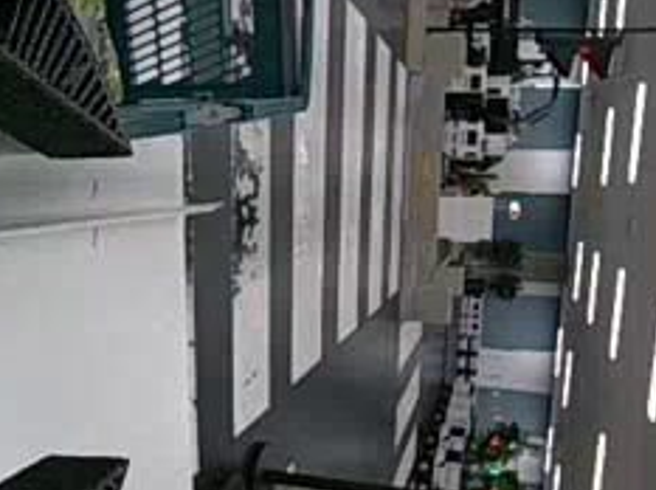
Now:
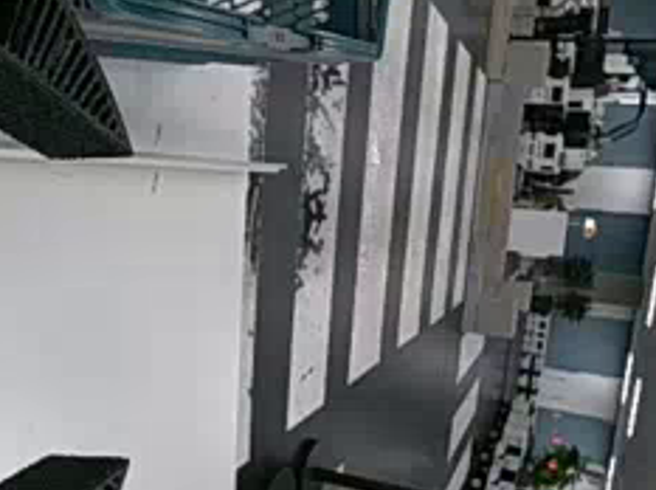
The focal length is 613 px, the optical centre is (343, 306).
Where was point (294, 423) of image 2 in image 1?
[241, 429]
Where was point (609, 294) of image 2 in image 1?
[537, 272]
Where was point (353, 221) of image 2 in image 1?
[285, 223]
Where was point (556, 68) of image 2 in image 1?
[472, 58]
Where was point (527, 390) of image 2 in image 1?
[466, 371]
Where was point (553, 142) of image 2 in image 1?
[475, 129]
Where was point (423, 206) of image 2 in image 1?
[354, 202]
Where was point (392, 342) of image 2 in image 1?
[332, 338]
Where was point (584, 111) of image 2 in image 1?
[502, 97]
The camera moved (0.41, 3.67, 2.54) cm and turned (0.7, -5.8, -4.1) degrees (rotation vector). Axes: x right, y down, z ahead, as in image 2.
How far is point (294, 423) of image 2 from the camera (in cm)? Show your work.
Match in image 1: (241, 429)
Lens distortion: small
Without the rotation = (241, 429) rotated by (-0.7, 5.8, 4.1) degrees = (295, 430)
Disparity in y = 430 - 423 = 7 px, too small to triangulate
Estimated depth ≈ 270.0 cm
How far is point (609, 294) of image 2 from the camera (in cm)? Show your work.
Match in image 1: (537, 272)
Lens distortion: small
Without the rotation = (537, 272) rotated by (-0.7, 5.8, 4.1) degrees = (609, 295)
Disparity in y = 295 - 294 = 1 px, too small to triangulate
Estimated depth ≈ 1330.2 cm
